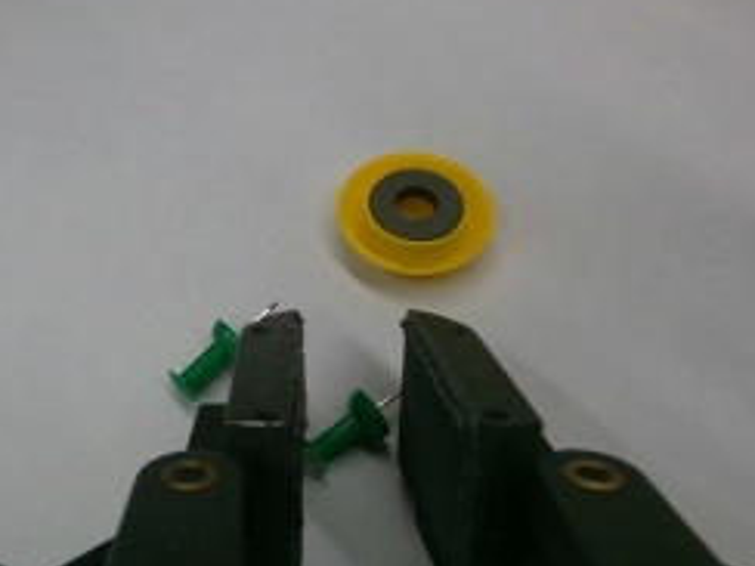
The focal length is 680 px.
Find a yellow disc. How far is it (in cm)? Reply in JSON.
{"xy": [419, 218], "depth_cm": 12.6}
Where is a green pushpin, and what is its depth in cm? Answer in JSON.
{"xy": [357, 428], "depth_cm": 10.9}
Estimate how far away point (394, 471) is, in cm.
10.7
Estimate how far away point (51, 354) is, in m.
0.119
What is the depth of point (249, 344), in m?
0.085
